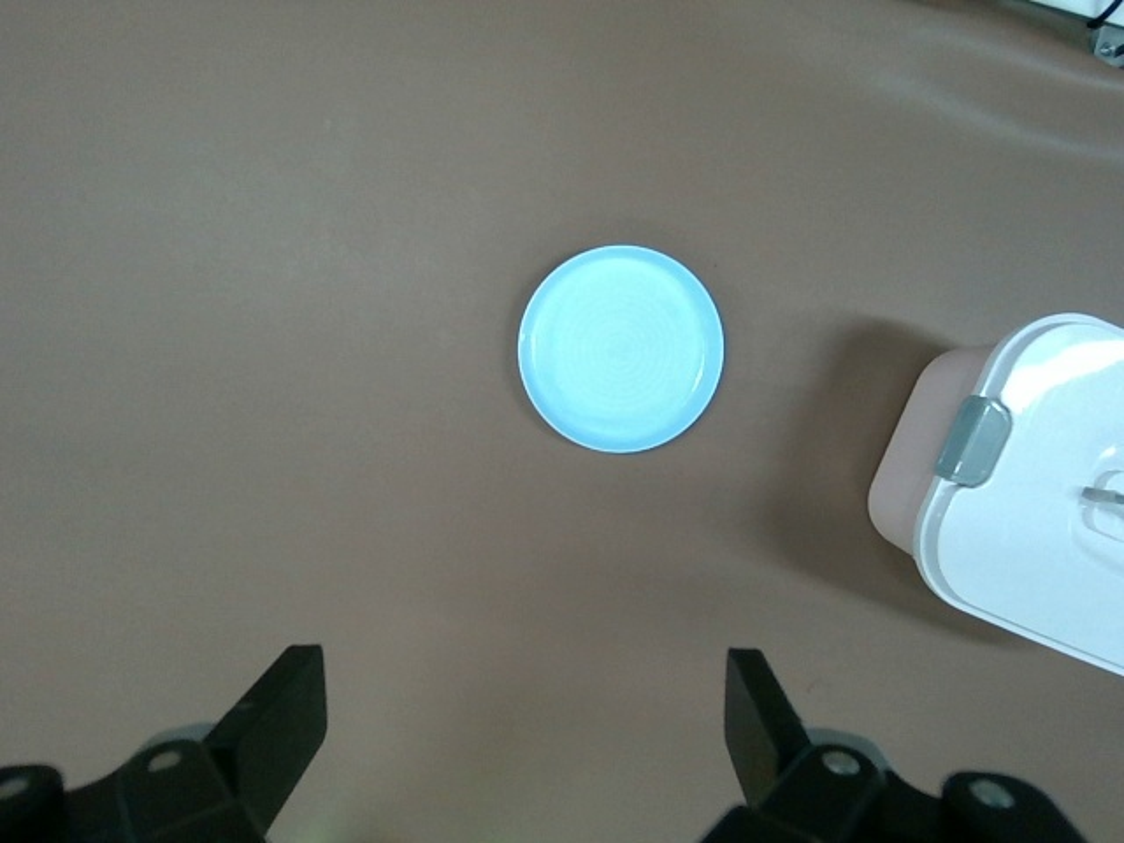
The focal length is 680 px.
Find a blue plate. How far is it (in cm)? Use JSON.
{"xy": [622, 329], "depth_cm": 62.7}
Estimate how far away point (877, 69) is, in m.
0.62
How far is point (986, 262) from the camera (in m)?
0.64
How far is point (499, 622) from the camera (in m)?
0.66
